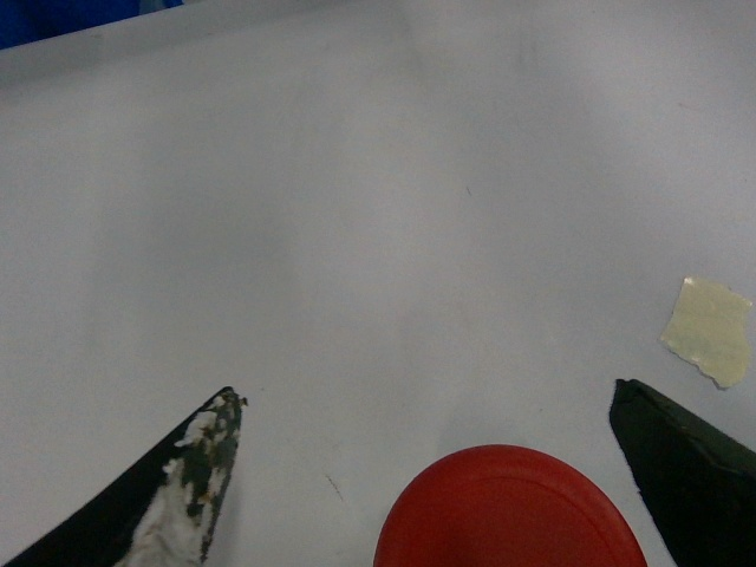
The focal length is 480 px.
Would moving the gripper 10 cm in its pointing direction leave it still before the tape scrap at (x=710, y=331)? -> no
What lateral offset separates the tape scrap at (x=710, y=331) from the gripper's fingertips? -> 9 cm right
